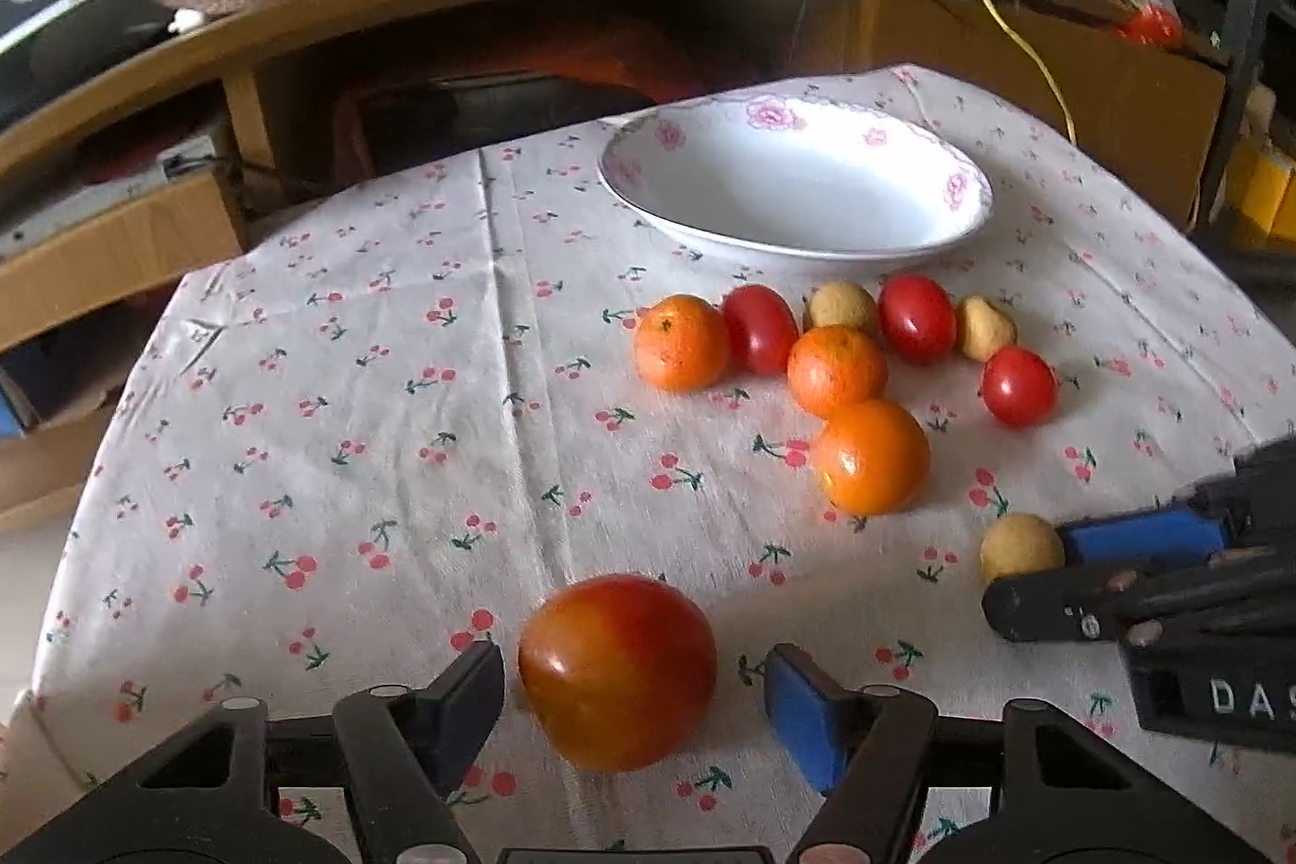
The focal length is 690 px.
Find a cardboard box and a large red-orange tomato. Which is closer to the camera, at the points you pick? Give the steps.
Cardboard box: pixel (1035, 90), depth ~ 39.0 cm
Large red-orange tomato: pixel (616, 670), depth ~ 12.9 cm
Depths: 12.9 < 39.0
Answer: large red-orange tomato
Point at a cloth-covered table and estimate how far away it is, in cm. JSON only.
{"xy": [346, 396], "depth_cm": 23.8}
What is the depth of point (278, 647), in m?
0.171
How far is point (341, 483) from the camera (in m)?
0.210
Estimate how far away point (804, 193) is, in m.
0.309
